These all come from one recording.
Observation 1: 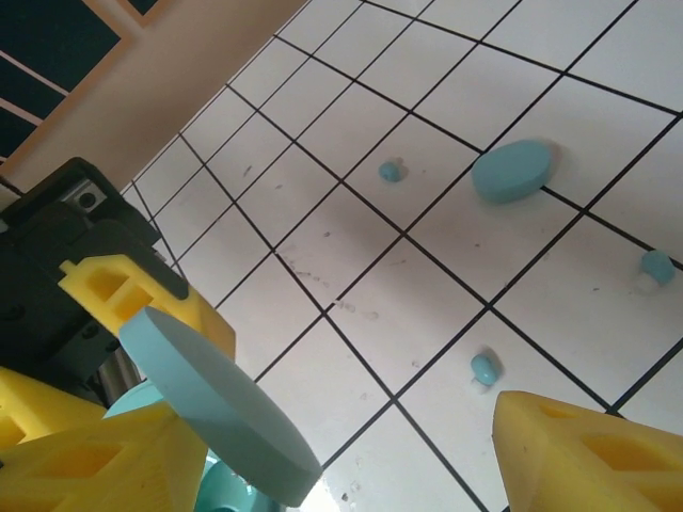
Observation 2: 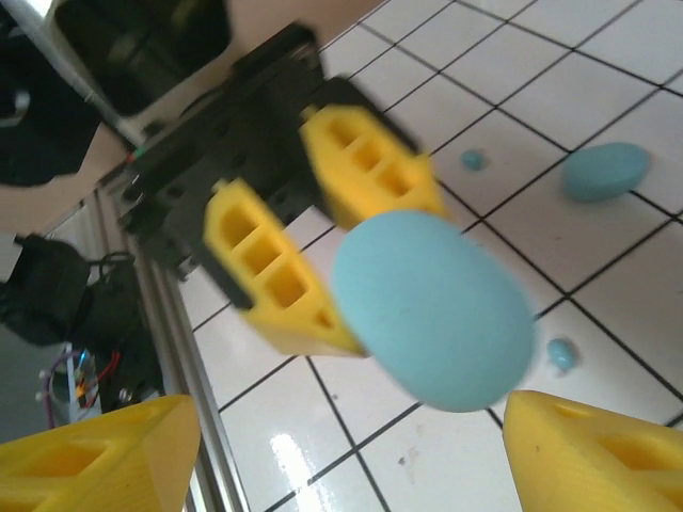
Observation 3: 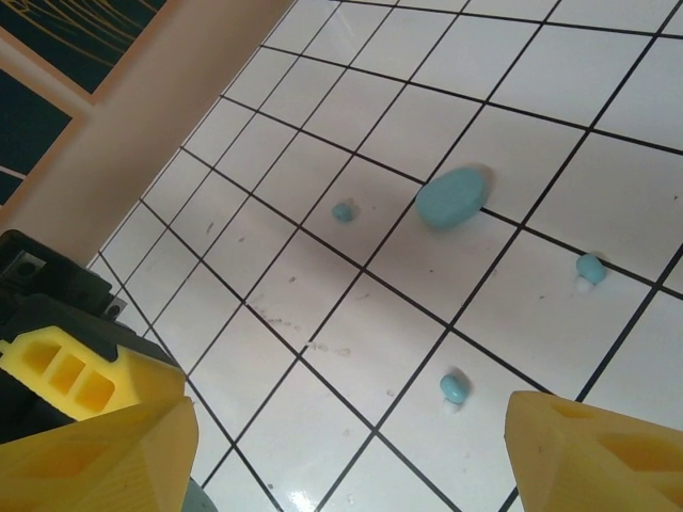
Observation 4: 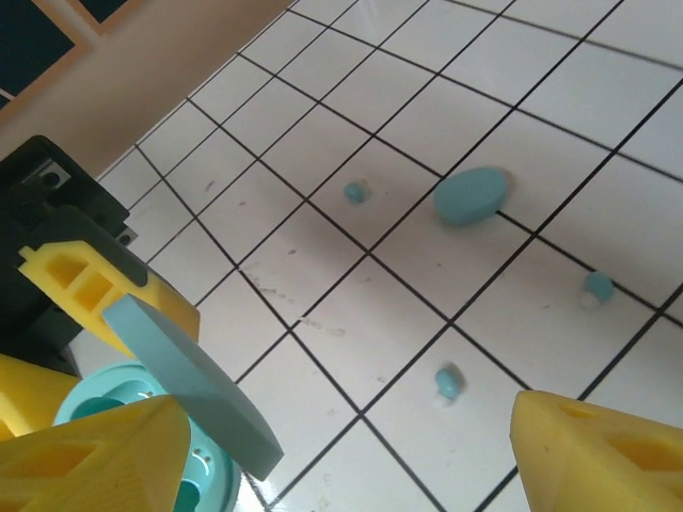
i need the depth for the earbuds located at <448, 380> Close to 11.9 inches.
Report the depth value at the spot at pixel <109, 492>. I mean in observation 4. It's roughly 2.5 inches from the lens.
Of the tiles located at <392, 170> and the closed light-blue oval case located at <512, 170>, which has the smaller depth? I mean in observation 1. The closed light-blue oval case is nearer.
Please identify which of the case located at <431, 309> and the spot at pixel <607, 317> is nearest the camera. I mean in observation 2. The case located at <431, 309> is nearer.
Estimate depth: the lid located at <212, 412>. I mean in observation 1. Around 2.9 inches.
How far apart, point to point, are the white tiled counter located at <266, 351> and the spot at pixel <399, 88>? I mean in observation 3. Close to 12.5 inches.
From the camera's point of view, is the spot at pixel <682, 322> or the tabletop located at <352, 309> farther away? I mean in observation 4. I'd go with the tabletop located at <352, 309>.
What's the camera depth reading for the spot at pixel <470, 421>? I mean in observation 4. Estimated at 11.7 inches.
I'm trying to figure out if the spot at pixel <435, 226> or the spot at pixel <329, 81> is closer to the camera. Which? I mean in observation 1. The spot at pixel <435, 226> is nearer the lens.
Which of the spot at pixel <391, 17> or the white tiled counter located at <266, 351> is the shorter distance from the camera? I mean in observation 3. the white tiled counter located at <266, 351>
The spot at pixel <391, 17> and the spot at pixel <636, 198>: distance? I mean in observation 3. About 14.7 inches, straight-line.
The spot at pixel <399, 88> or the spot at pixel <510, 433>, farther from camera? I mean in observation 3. The spot at pixel <399, 88>, I'd say.
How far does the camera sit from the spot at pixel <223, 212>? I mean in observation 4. About 18.8 inches from the camera.
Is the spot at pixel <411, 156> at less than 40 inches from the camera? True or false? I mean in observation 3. true
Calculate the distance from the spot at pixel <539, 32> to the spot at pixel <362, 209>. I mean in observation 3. Roughly 9.6 inches in a straight line.
